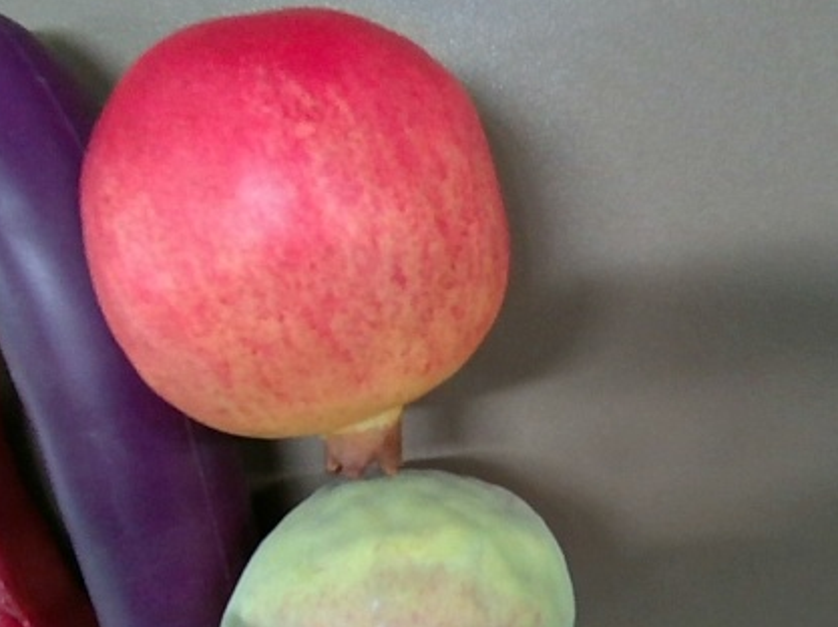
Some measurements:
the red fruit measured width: 7 cm
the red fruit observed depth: 11 cm
